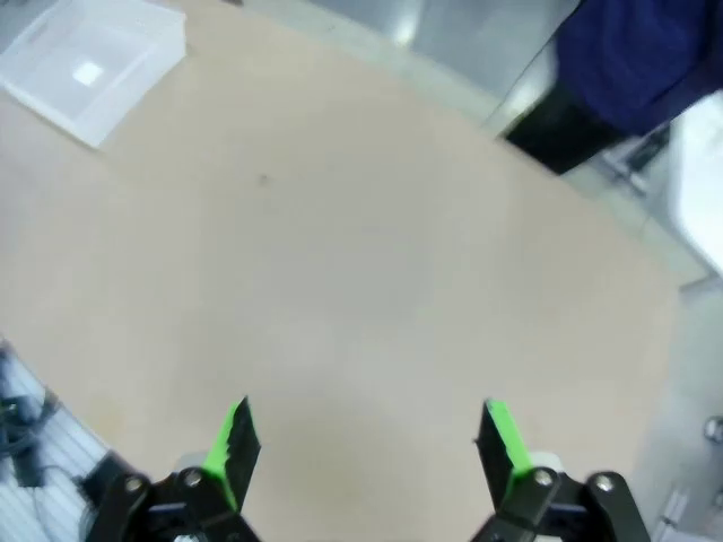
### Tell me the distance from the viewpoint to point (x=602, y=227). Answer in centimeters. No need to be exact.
52 centimeters

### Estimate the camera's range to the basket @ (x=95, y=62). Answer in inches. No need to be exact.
19 inches

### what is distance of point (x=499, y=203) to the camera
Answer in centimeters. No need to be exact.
50 centimeters

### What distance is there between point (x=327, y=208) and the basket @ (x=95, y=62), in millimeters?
452 millimeters

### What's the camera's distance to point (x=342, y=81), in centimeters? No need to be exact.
51 centimeters

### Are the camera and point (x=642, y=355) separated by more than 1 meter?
no

